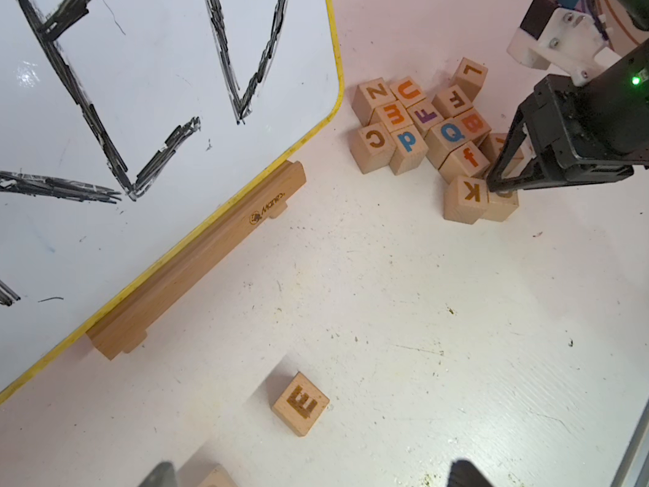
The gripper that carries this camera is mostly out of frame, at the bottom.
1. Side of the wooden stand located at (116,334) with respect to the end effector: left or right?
left
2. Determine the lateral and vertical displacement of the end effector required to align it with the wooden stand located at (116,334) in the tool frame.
124mm to the left, 74mm down
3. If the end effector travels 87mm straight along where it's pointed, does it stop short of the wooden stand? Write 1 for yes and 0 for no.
1
